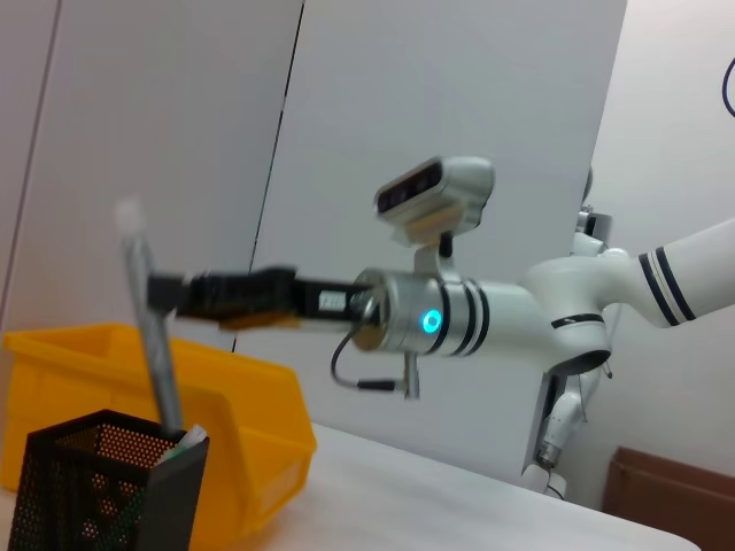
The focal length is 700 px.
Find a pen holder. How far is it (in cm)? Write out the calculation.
Position in the image: (95, 490)
Edges: (22, 473), (195, 504)
Apparent size = √((195 - 22)² + (504 - 473)²) = 176 px
Real size ≈ 9.4 cm
Distance = focal length × real size / apparent size = 700 × 9.4 / 176 = 37.4 cm
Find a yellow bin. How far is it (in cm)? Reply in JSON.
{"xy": [75, 372], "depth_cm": 50.2}
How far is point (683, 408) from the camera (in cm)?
266.1
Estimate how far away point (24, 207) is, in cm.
55.1
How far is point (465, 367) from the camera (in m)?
0.863
